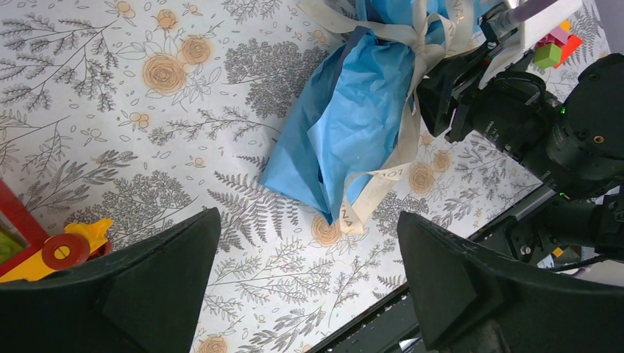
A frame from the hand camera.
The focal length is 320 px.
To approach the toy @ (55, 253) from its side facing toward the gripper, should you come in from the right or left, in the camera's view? right
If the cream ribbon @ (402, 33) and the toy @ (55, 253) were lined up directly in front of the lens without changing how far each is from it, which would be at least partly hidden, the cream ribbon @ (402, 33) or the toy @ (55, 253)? the cream ribbon
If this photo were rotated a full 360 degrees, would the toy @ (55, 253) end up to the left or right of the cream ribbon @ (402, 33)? left
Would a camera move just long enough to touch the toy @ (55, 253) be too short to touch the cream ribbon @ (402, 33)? yes
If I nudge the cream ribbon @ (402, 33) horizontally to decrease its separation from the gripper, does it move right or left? left
